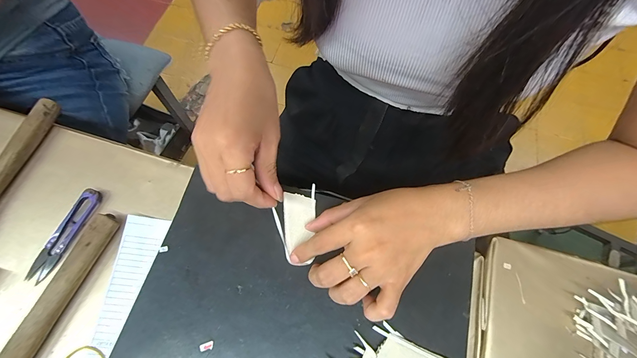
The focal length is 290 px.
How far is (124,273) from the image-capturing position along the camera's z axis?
288 millimetres

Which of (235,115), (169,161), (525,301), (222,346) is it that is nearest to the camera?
(235,115)

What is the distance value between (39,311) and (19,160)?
0.562 feet

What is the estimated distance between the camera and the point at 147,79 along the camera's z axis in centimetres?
63.6

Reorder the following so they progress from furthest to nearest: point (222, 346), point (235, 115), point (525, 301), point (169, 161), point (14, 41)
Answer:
1. point (14, 41)
2. point (169, 161)
3. point (525, 301)
4. point (222, 346)
5. point (235, 115)

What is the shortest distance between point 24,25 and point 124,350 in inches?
19.78

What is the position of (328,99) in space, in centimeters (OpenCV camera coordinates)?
(1.4, -11.0, 40.0)

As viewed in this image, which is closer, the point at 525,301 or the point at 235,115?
the point at 235,115

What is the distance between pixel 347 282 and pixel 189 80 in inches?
50.44

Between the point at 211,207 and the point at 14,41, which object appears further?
the point at 14,41

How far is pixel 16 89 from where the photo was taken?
0.45 metres

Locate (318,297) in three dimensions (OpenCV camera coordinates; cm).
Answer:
(0.0, 11.1, 27.0)

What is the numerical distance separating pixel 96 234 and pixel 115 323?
0.287 ft

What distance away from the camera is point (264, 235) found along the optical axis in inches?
11.24

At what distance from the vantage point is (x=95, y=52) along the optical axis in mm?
529

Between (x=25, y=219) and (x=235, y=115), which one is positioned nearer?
(x=235, y=115)

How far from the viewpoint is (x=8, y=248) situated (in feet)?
0.97

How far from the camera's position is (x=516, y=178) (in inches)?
10.04

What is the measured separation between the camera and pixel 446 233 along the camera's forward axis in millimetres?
248

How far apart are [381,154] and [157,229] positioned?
0.917 ft

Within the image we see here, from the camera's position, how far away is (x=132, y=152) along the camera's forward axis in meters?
0.34

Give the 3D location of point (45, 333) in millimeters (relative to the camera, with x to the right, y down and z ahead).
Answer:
(-246, 139, 259)

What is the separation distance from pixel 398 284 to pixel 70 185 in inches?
14.26
